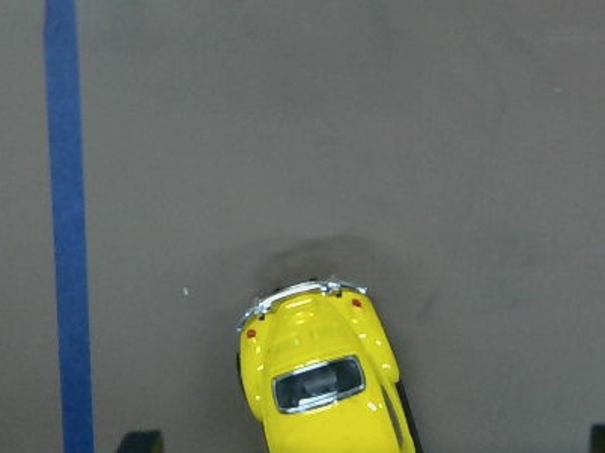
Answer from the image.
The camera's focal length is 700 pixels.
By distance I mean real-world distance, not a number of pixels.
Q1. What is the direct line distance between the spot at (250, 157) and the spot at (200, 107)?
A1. About 2.2cm.

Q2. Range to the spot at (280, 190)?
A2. About 22.0cm.

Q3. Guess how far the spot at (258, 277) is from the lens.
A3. About 22.6cm.

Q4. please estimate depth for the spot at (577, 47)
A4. About 20.9cm.

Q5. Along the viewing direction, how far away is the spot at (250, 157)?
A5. About 21.7cm.

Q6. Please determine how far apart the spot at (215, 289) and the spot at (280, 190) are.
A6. About 3.9cm.

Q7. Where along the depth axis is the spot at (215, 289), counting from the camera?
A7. About 22.7cm.

